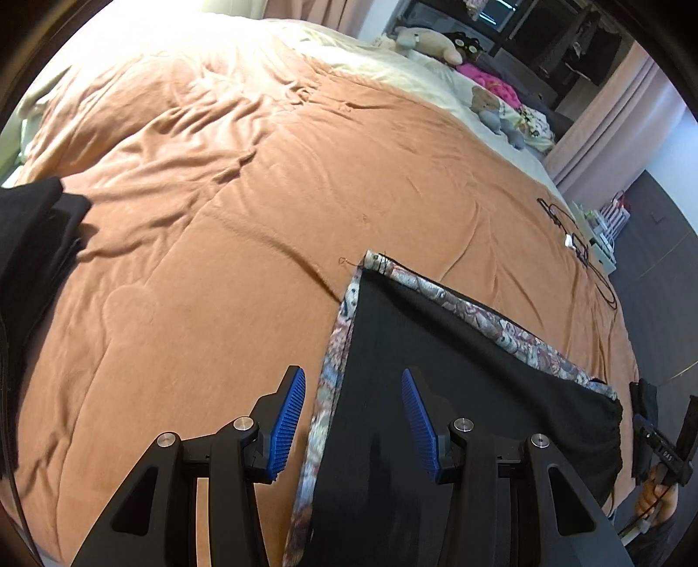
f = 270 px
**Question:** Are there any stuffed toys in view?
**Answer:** Yes, near the top.

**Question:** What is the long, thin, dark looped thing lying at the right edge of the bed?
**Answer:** A black cable

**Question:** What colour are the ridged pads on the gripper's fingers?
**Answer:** Blue

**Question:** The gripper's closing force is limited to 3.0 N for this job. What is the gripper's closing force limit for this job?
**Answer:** The closing force is limited to 3.0 N.

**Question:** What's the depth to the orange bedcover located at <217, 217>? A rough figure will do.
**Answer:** About 23 centimetres from the camera.

